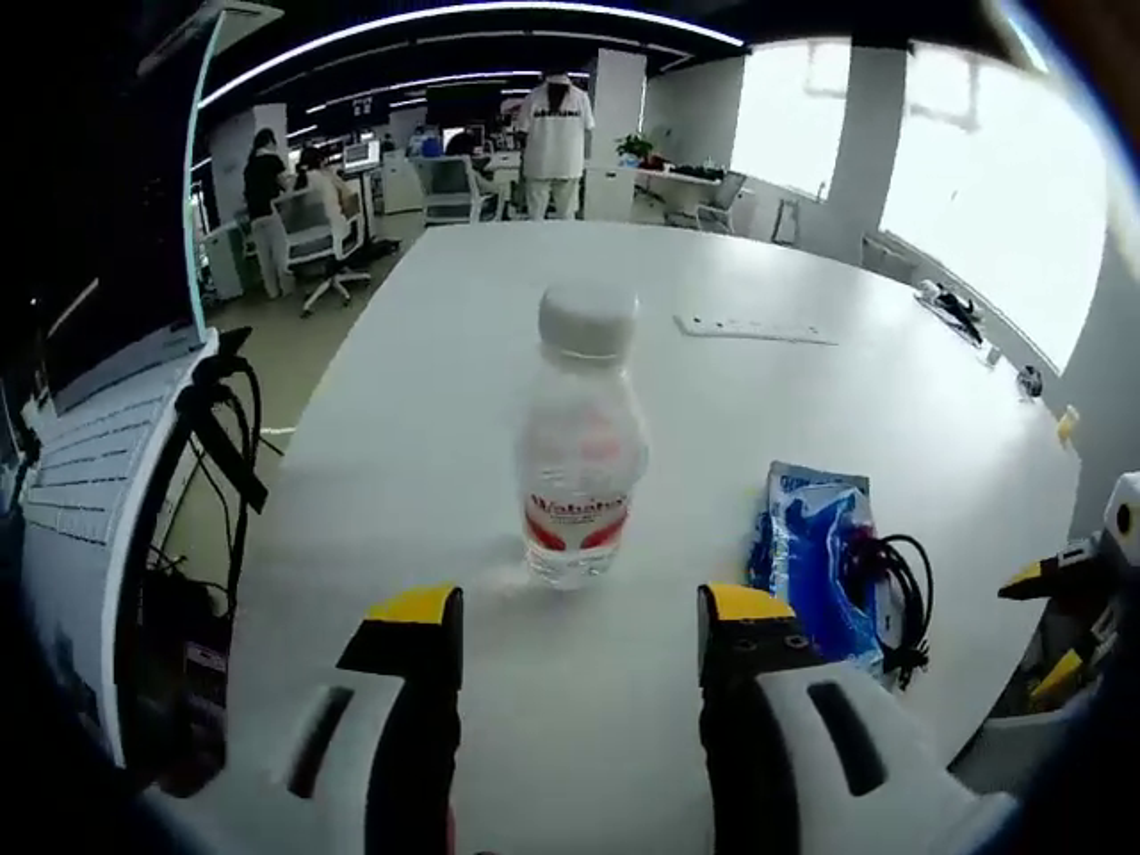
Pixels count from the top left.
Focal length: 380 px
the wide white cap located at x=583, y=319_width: 29 millimeters
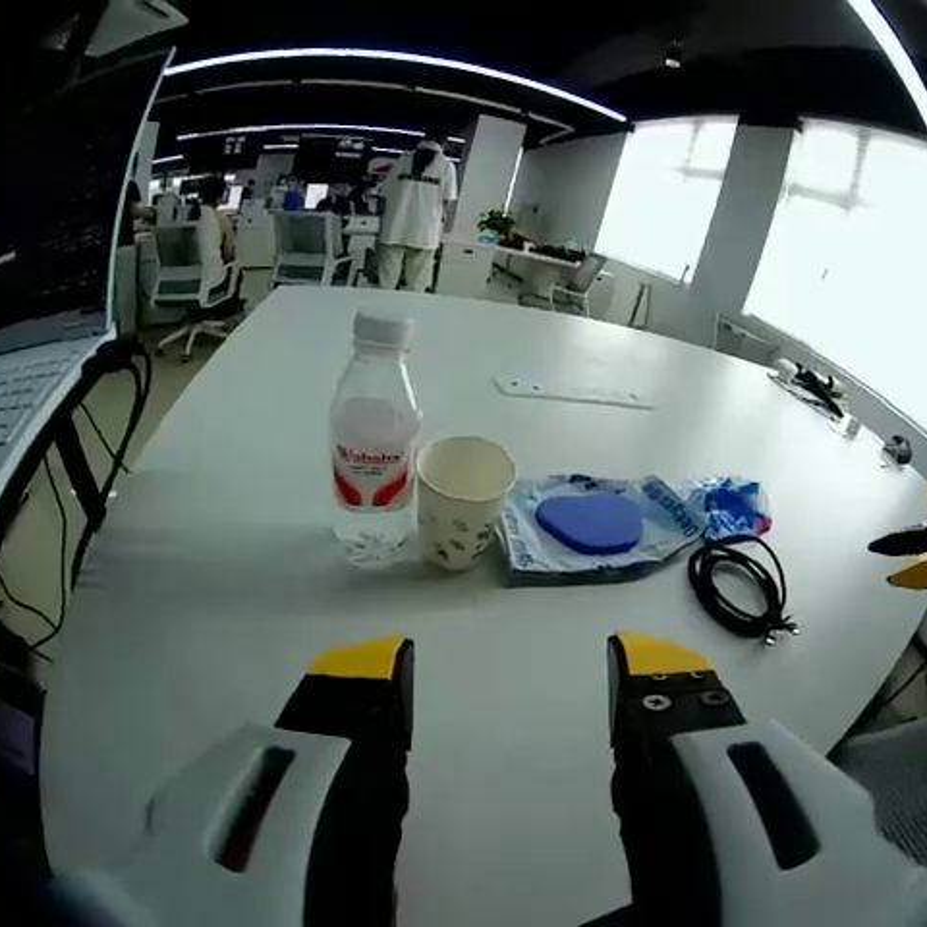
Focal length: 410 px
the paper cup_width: 55 millimeters
